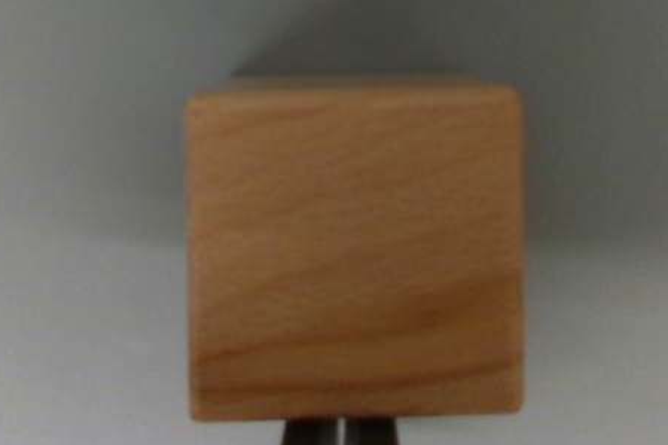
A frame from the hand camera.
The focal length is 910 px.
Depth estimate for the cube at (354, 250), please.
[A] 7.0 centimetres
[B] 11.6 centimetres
B

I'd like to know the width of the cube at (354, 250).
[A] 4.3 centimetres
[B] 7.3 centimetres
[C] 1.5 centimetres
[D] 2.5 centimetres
A

